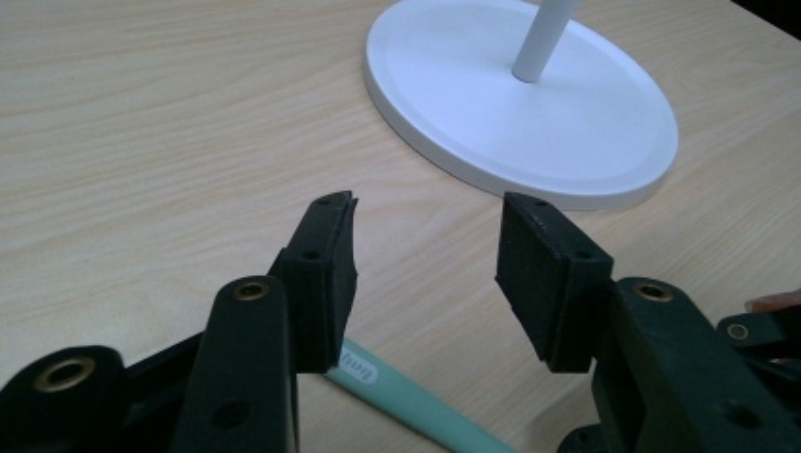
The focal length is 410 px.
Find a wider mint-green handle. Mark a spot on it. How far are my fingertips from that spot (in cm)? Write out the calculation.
Where the fingertips would meet: at (437, 234), depth ≈ 11.2 cm
Wider mint-green handle: at (369, 378), depth ≈ 14.2 cm
Ahead = object depth - fingertip depth = 14.2 - 11.2 = 3.0 cm
Right of the fingertips ≈ -2.1 cm
Down from the fingertips ≈ 5.1 cm
Total distance = √(ahead² + right² + down²) = √(3.0² + (-2.1)² + 5.1²) = 6.3 cm
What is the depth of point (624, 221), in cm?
22.2
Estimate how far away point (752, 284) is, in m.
0.21
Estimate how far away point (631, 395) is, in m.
0.07
